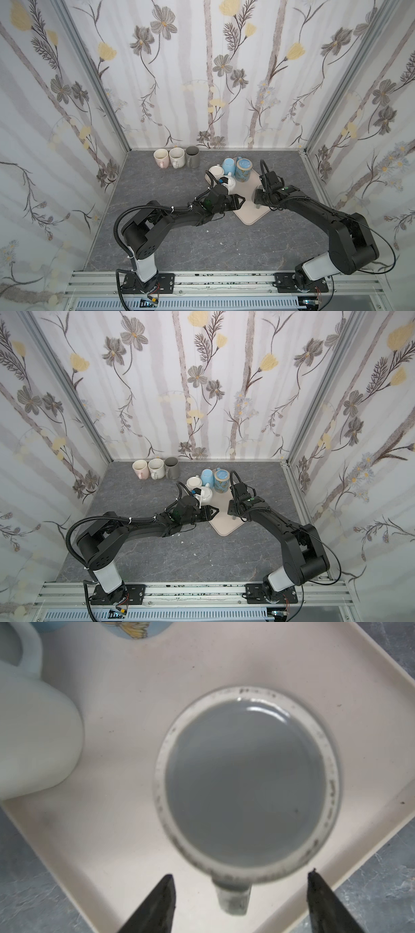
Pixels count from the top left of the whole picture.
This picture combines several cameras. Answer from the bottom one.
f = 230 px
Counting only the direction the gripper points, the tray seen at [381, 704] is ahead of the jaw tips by 0.092 meters.
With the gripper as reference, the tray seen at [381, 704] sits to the right.
